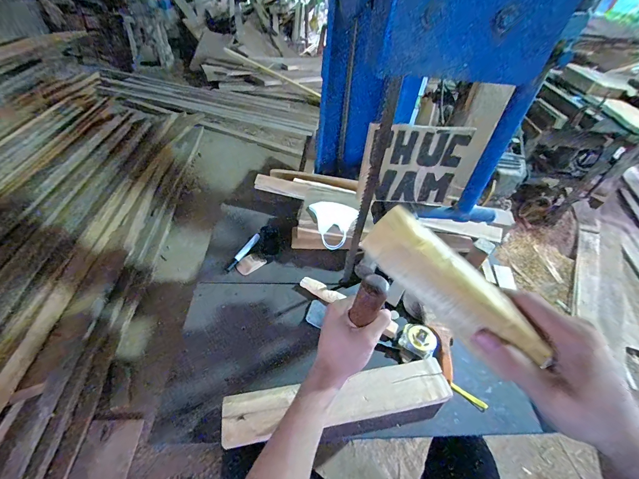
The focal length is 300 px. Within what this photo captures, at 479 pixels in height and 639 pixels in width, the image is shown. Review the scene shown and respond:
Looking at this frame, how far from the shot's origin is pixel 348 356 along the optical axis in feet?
1.167

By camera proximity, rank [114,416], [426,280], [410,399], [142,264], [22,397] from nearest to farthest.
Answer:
[426,280], [410,399], [22,397], [114,416], [142,264]

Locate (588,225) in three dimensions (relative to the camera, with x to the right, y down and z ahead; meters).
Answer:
(1.631, -0.088, 1.821)

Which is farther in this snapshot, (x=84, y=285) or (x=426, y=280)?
(x=84, y=285)

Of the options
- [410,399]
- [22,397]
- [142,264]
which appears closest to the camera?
[410,399]

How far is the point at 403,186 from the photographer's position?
22.08 inches

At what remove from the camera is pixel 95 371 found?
1.129 metres

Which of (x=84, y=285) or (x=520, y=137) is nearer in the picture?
(x=84, y=285)

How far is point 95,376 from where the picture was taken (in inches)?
44.13

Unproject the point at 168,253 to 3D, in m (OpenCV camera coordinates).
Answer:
(-0.820, 0.075, 1.636)

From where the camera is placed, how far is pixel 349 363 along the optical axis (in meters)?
0.354

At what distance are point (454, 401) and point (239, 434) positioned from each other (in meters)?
0.392

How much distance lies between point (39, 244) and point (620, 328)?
8.839ft

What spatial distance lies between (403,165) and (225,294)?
468 mm

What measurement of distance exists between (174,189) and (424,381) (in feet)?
6.143

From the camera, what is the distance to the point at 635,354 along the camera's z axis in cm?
146.2

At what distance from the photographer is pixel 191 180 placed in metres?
2.069

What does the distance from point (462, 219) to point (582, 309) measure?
1.583 m

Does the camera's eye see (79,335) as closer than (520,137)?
Yes

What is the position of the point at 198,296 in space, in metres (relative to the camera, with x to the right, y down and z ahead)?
(-0.271, 0.128, 0.674)

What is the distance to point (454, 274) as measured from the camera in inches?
10.35

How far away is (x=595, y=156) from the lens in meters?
1.807

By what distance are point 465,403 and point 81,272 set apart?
143.6 centimetres
